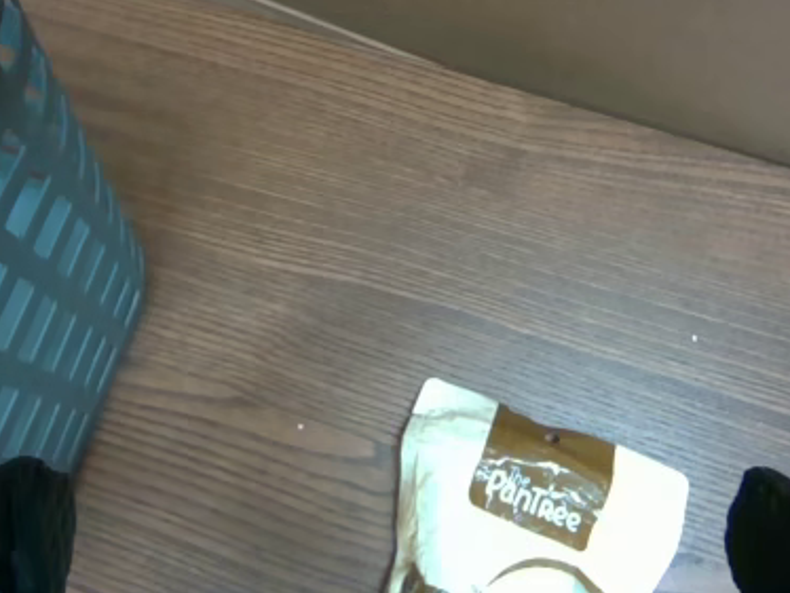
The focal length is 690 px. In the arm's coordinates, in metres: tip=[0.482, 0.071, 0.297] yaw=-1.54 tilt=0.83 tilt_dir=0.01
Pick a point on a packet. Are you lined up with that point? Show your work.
Packet: at (539, 511)
Going straight down, the gripper lands at: (371, 521)
Error right in the picture ≈ 0.087 m
Error up in the picture ≈ 0.005 m
Picture right, in the arm's axes = (cos(yaw), sin(yaw)) = (cos(-1.54), sin(-1.54)) = (0.031, -1.000)
Picture up, in the arm's axes = (-sin(yaw), cos(yaw)) = (1.000, 0.031)
Move = error right · picture right + error up · picture up = 0.087 · (0.031, -1.000) + 0.005 · (1.000, 0.031) = (0.008, -0.087) m
Target = tip + move = (0.482, 0.071) + (0.008, -0.087) = (0.490, -0.016) m
Length of the move = √(0.008² + (-0.087)²) = 0.087 m
Lined up (within 0.02 m)? 0.087 ≥ 0.02, so no
